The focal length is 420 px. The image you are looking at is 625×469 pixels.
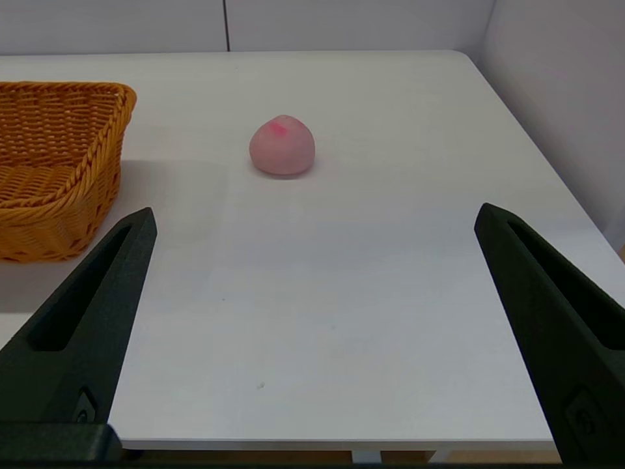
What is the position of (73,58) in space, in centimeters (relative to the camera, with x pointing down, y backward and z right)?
(-28.1, -63.7, -38.2)

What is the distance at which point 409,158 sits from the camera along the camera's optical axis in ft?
1.48

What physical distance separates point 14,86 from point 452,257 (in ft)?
1.42

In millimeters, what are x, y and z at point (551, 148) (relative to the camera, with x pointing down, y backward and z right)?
(-96, -493, 265)

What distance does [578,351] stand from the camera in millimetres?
83

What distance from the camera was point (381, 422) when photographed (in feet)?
0.83

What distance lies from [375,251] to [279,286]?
0.09 m

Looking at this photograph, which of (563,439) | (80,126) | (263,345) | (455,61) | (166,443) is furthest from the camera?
(455,61)

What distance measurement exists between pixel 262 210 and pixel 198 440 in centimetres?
20.6

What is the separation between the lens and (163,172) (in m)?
0.43

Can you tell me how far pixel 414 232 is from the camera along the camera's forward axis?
0.37m

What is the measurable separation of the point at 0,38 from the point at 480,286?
2.540 ft

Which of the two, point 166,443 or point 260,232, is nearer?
point 166,443

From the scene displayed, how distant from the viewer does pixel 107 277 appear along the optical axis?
0.290 ft

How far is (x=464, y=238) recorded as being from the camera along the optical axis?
368 mm

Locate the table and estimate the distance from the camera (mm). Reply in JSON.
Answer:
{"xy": [314, 312], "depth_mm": 308}

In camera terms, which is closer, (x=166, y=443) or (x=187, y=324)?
(x=166, y=443)

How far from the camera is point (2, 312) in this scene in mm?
297
